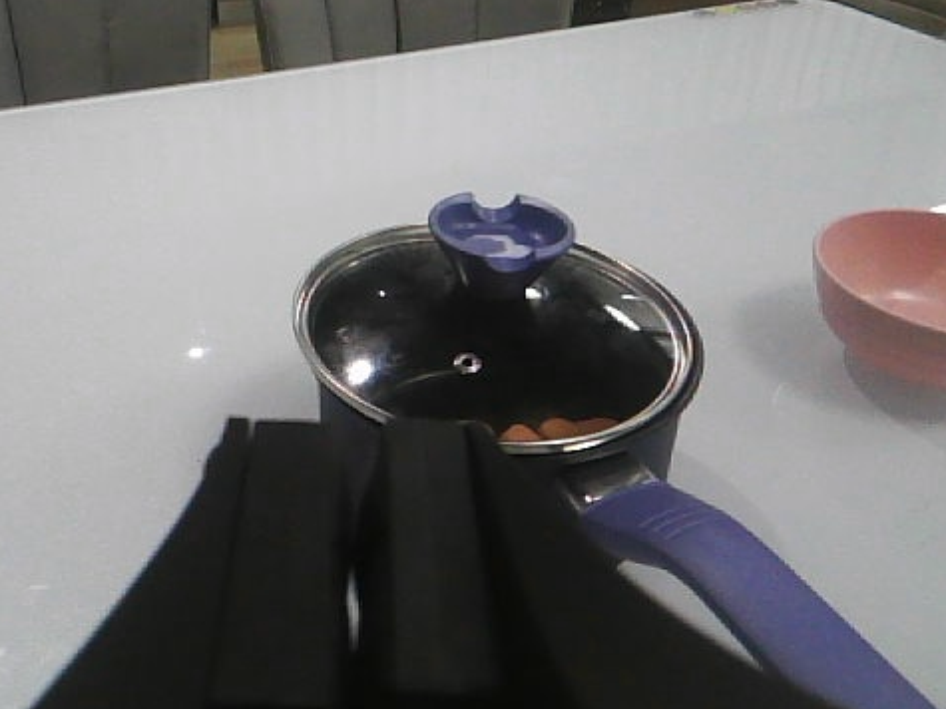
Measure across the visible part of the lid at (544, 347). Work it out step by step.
True size ≈ 16.7 cm
Edge pixels: (296, 319), (697, 365)
Size in the image = √((697 - 296)² + (365 - 319)²) = 404 px
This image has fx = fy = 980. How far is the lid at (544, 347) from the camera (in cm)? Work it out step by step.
Depth = focal length · true size / size in the image = 980 · 16.7 / 404 = 40.5 cm
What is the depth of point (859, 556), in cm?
42.9
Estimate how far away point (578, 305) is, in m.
0.421
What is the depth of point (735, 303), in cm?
59.4
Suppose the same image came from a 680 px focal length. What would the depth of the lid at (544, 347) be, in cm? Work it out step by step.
Depth = focal length · true size / size in the image = 680 · 16.7 / 404 = 28.1 cm
